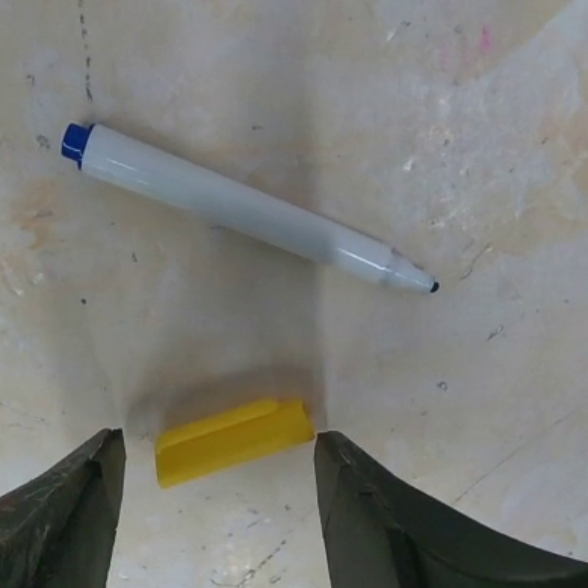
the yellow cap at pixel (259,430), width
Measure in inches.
roughly 0.5 in

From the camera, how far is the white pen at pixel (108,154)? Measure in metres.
I'd estimate 0.117 m.

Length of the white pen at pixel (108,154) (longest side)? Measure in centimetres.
Roughly 8.5 cm.

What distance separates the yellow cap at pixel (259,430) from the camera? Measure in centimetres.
About 14.7 cm from the camera.

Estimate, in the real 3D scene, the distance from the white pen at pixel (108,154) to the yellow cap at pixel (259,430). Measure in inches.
I get 2.8 in.

